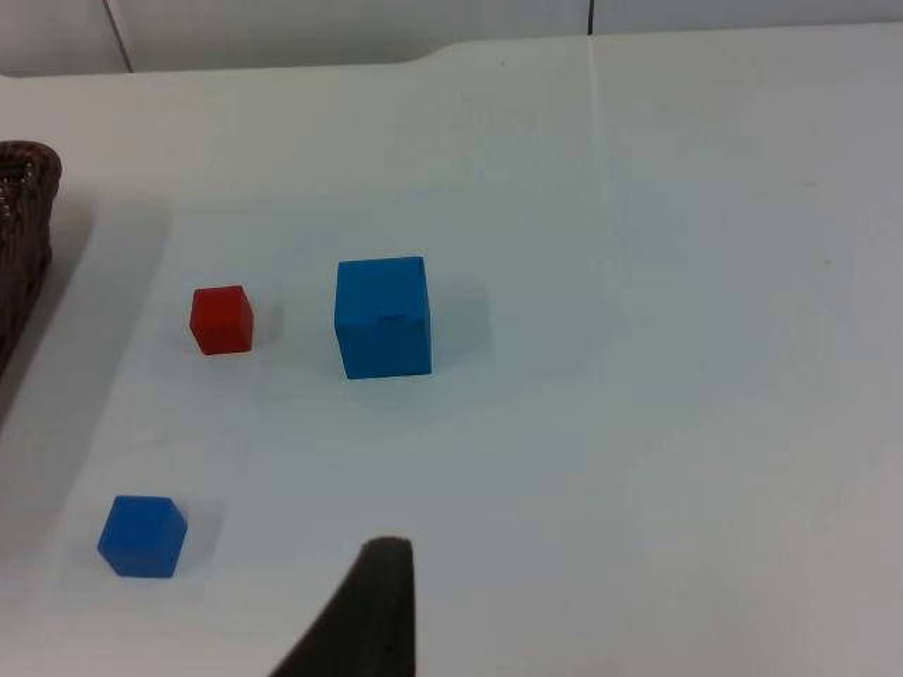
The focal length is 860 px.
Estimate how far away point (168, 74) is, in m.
0.73
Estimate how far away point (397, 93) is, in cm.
68.9
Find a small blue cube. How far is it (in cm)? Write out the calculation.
Pixel: (140, 533)
Edge pixels: (101, 535), (185, 539)
Apparent span = √((185 − 101)² + (539 − 535)²) = 84 px
Real span ≈ 4.0 cm
Depth = focal length × real span / apparent span = 860 × 4.0 / 84 = 41.0 cm
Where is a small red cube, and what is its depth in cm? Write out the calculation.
Pixel: (222, 319)
Edge pixels: (221, 287), (221, 354)
Apparent span = 354 − 287 = 67 px
Real span ≈ 4.1 cm
Depth = focal length × real span / apparent span = 860 × 4.1 / 67 = 52.6 cm
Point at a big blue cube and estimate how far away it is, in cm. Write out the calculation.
Pixel: (383, 318)
Edge pixels: (378, 259), (385, 376)
Apparent span = √((385 − 378)² + (376 − 259)²) = 117 px
Real span ≈ 6.7 cm
Depth = focal length × real span / apparent span = 860 × 6.7 / 117 = 49.2 cm
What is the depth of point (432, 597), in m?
0.41
